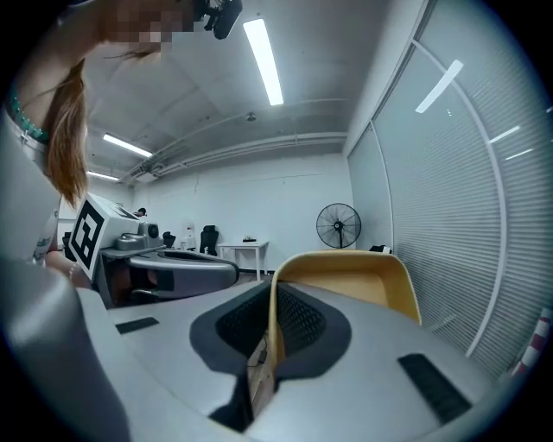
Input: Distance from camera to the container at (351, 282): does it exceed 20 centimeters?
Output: No
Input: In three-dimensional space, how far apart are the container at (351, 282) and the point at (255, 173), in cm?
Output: 300.0 centimeters
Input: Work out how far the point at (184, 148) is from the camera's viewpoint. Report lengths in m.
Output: 2.771 meters
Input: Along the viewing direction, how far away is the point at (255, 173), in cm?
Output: 286.4 centimeters
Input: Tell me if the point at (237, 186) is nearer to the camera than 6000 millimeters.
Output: Yes
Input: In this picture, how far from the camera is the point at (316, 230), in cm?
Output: 255.7 centimeters
